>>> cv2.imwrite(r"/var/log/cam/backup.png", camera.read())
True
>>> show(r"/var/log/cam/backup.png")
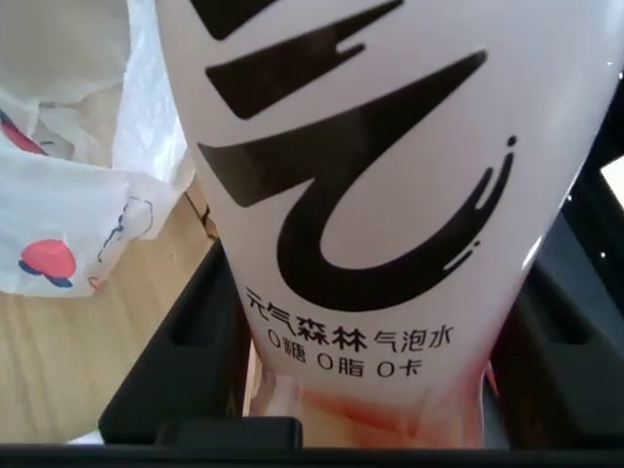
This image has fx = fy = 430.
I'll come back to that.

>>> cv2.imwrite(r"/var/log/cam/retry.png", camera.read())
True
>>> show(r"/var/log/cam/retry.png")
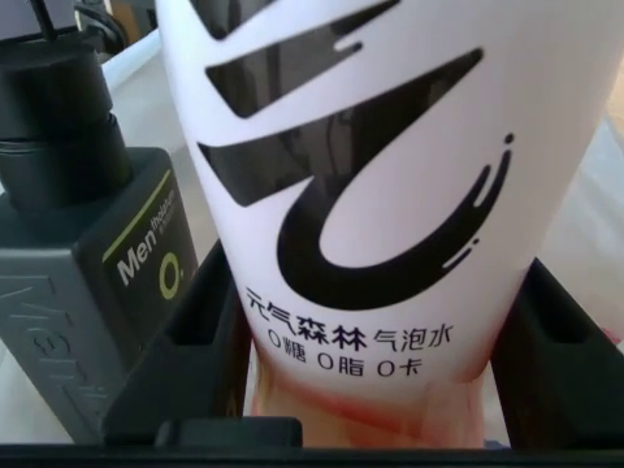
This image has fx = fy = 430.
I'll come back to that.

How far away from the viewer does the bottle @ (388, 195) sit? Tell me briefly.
Around 5.7 cm.

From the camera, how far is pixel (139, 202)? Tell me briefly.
12.1 cm, roughly.

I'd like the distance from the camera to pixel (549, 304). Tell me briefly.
Maybe 8.9 cm.

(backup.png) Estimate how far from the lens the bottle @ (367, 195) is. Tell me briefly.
Depth: 5.8 cm.

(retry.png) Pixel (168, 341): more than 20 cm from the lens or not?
nope

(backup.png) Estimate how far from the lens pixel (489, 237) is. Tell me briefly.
It's roughly 6.4 cm from the lens.

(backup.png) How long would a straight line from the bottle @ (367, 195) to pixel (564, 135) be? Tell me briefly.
2.8 cm or so.

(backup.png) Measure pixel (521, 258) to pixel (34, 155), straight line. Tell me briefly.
Looks like 27.6 cm.

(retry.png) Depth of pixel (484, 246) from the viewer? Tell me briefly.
It's about 6.5 cm away.

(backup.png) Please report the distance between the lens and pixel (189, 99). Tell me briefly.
Approximately 6.2 cm.

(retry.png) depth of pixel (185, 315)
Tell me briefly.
About 8.8 cm from the camera.

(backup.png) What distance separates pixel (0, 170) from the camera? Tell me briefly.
Approximately 24.1 cm.

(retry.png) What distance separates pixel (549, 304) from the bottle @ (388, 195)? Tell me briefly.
5.5 cm

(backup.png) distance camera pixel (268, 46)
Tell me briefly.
Depth: 5.0 cm.

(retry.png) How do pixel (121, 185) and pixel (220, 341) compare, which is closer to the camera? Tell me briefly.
Pixel (220, 341) sits closer.

